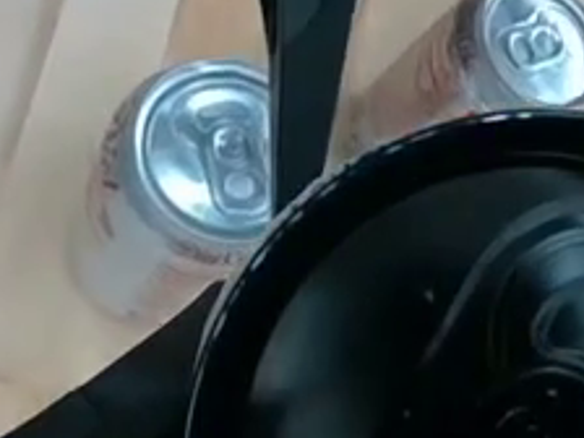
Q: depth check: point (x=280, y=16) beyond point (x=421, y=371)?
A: Yes.
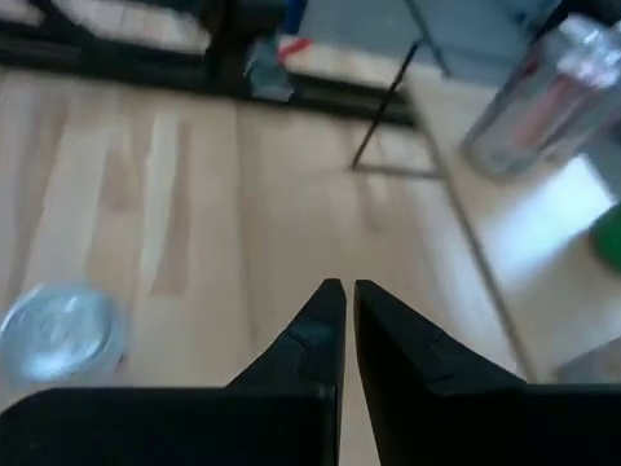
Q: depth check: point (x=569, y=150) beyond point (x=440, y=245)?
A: No.
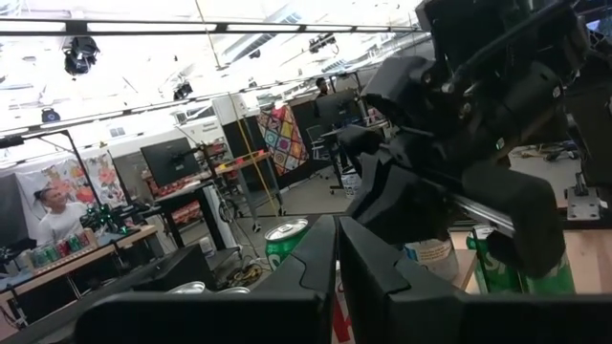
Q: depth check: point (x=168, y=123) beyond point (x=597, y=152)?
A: Yes.
